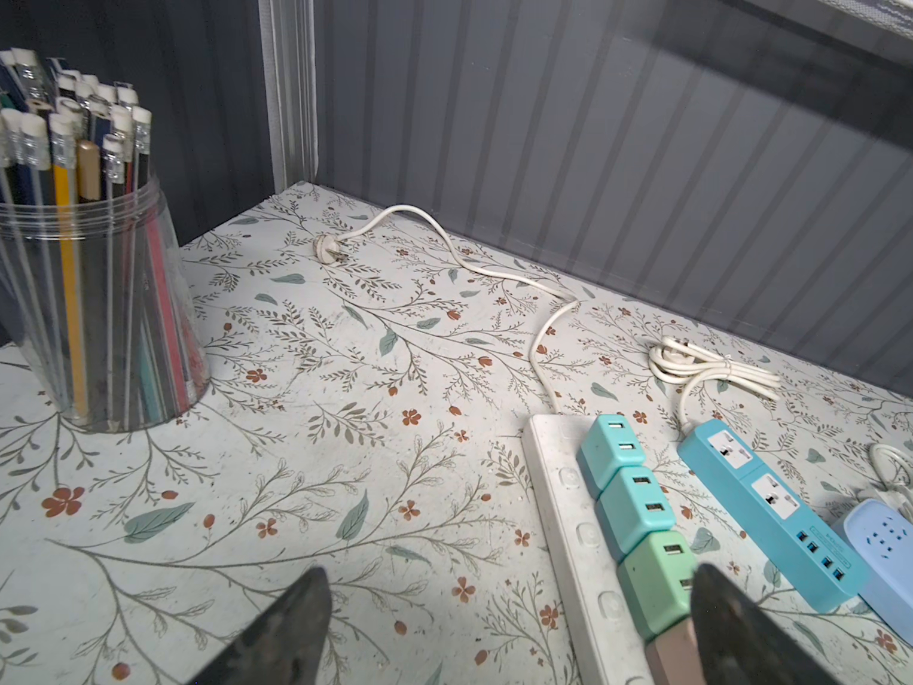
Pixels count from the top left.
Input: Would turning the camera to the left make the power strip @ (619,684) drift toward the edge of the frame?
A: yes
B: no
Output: A: yes
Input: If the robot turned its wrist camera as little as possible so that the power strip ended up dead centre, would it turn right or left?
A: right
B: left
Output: A: right
